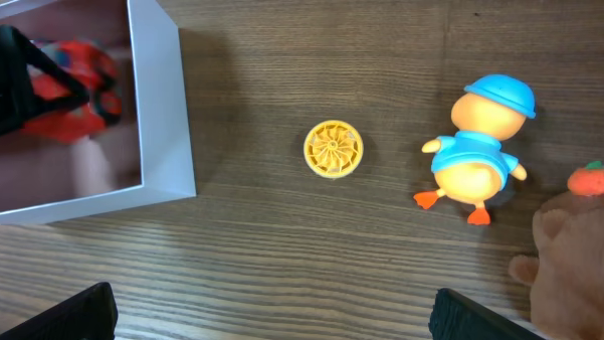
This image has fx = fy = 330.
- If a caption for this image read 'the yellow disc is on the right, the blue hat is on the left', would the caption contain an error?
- yes
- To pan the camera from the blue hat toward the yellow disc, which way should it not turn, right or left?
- right
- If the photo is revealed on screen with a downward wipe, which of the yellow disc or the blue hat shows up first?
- the blue hat
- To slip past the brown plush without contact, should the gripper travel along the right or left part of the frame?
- left
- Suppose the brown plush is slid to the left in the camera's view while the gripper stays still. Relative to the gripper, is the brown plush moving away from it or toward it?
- toward it
